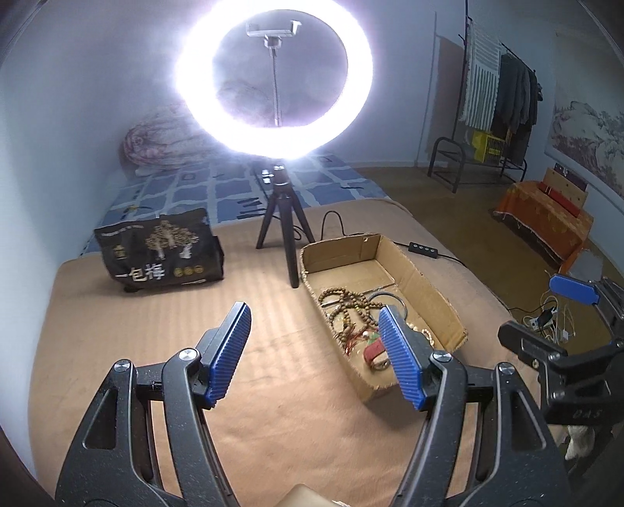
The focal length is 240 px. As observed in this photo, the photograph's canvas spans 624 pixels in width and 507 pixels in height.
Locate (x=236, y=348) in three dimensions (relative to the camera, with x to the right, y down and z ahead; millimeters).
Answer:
(-33, 41, 95)

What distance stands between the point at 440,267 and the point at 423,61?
1974 millimetres

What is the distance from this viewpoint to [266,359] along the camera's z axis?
1.019ft

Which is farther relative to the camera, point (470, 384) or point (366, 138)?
point (366, 138)

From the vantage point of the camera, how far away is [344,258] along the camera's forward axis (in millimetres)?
453

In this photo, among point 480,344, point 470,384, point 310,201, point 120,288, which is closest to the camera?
point 470,384

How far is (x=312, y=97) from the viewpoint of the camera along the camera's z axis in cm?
28.1

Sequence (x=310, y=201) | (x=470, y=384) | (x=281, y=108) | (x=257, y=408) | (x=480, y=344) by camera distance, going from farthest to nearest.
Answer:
1. (x=310, y=201)
2. (x=480, y=344)
3. (x=281, y=108)
4. (x=257, y=408)
5. (x=470, y=384)

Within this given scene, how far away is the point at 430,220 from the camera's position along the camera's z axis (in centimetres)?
129.0

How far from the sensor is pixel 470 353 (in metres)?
0.31

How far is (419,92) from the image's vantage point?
1565mm

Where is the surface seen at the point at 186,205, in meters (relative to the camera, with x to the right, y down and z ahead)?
(-0.384, -0.144, 0.656)

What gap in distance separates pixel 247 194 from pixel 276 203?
0.36 meters

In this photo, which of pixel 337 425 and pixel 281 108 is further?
pixel 281 108

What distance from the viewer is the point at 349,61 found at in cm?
24.4

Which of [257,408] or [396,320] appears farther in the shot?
[257,408]

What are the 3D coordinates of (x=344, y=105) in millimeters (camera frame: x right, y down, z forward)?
(45, -204, 287)

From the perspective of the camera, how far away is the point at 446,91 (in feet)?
5.24

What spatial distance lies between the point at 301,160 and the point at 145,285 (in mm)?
829

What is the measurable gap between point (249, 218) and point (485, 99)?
2101 millimetres

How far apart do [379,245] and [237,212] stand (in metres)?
0.39

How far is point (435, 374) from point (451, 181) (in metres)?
2.14

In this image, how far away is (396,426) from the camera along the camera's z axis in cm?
23.4
